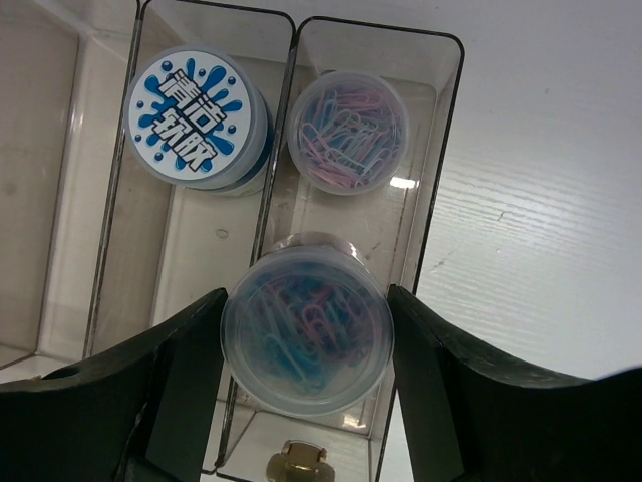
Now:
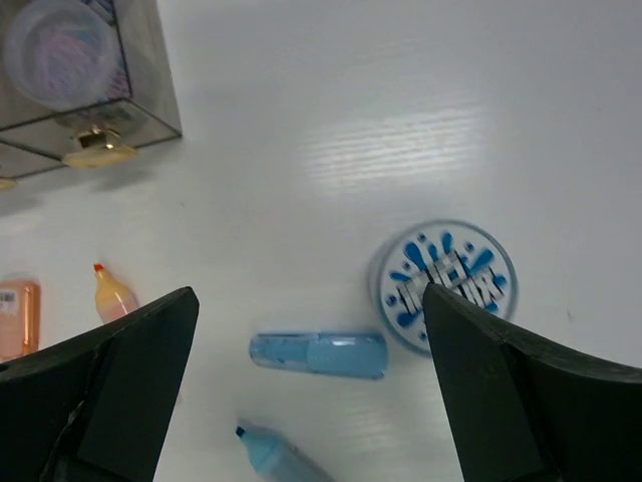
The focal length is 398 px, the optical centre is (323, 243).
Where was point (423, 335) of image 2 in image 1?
moved
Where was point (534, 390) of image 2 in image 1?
on the gripper
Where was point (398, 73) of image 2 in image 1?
out of view
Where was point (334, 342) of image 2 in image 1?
out of view
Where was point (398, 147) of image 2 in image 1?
out of view
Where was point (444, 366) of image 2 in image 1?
on the gripper
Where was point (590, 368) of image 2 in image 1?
on the gripper
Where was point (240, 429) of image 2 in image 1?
out of view
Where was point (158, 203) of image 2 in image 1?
out of view
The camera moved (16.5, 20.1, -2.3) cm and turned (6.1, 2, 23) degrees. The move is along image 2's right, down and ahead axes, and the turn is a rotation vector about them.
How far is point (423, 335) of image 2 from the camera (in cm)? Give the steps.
In image 1: it moved, so can't triangulate
Estimated depth ≈ 17.5 cm
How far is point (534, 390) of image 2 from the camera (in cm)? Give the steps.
In image 1: it moves with the camera, so can't triangulate
Estimated depth ≈ 7.2 cm
